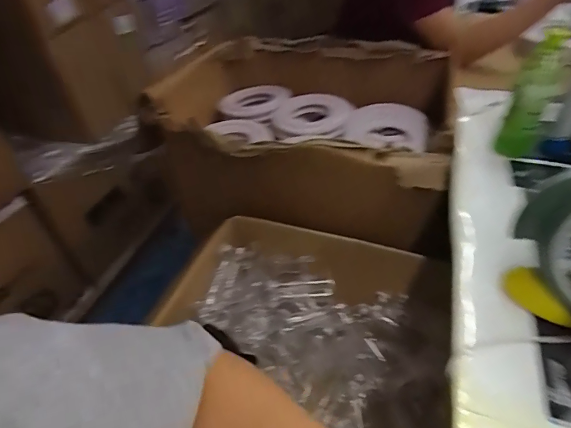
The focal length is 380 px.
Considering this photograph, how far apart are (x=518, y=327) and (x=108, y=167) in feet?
4.032

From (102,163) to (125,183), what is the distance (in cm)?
13.0

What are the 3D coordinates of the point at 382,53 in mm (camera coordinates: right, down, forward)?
(238, -393, 915)

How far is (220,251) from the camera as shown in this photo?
74.0cm

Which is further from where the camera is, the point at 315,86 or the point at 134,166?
the point at 134,166

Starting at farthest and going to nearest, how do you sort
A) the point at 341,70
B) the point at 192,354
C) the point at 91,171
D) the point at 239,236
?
the point at 91,171 > the point at 341,70 > the point at 239,236 > the point at 192,354

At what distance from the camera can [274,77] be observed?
1091 mm

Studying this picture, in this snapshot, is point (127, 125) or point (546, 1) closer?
point (546, 1)

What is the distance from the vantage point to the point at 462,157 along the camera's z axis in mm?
661

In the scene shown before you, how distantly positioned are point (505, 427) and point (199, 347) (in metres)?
0.300

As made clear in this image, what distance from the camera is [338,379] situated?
2.522ft

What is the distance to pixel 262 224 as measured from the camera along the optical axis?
0.756 metres

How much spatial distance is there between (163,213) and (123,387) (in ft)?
4.283

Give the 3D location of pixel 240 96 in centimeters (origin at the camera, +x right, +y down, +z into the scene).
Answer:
(-13.3, -34.8, 111.4)

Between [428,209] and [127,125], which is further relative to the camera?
[127,125]

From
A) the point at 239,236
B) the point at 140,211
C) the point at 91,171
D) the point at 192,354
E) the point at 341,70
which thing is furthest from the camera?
the point at 140,211

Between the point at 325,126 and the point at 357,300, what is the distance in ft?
1.358

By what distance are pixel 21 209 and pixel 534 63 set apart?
1.204 meters

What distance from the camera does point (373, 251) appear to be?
71.8 cm

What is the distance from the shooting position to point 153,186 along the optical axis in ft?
4.552

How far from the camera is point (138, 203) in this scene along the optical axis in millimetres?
1421

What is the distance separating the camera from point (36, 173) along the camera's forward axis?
3.505 ft

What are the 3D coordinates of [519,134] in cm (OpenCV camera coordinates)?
(39.3, -13.3, 62.7)
